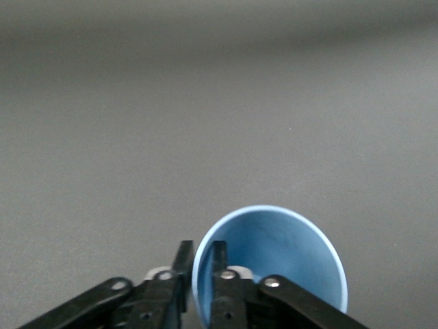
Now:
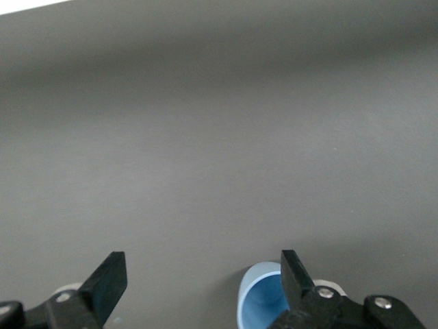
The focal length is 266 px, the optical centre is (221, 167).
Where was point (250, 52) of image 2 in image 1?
[180, 39]
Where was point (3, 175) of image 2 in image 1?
out of view
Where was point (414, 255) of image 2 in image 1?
[404, 242]
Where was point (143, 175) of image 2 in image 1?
[30, 170]
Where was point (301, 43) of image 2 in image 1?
[234, 34]
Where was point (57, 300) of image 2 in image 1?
on the gripper
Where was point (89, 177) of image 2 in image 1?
out of view
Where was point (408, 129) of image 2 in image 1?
[356, 110]
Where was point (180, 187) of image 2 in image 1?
[88, 182]
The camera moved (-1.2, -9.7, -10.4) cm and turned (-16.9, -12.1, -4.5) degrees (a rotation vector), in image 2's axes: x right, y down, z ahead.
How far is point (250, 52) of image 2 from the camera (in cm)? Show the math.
Match in image 1: (180, 39)
Lens distortion: small
Without the rotation = (180, 39) rotated by (16.9, 12.1, 4.5) degrees = (250, -77)
Disparity in y = -77 − 52 = -129 px
Pixels from centre = -77 − 167 = -244 px
Depth = (focal length × move down − pixels from centre × move ahead) / disparity = (266 × (-9.7) − (-244) × (-10.4)) / (-129) = (-2580.2 − 2537.6) / (-129) = -5117.8 / (-129) = 39.7 cm
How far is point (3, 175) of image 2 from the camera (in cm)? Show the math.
Match in image 1: out of view, so can't triangulate
Estimated depth ≈ 37.3 cm
